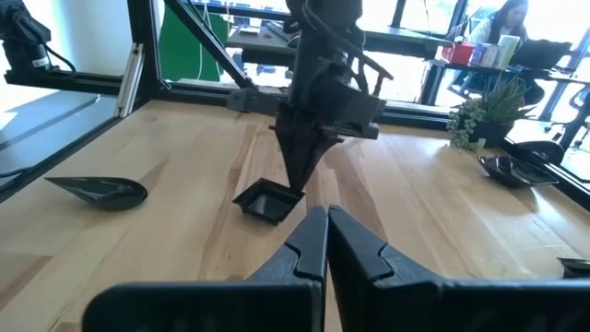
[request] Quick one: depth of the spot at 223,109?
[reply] Around 62.0 cm.
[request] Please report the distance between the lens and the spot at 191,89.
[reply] Around 65.9 cm.
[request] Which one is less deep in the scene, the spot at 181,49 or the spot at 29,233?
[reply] The spot at 29,233.
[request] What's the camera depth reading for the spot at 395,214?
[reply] Around 36.8 cm.
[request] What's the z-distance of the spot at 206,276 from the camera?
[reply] Around 25.6 cm.
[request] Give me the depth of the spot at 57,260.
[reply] Around 25.1 cm.
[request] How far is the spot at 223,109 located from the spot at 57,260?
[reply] Around 42.2 cm.
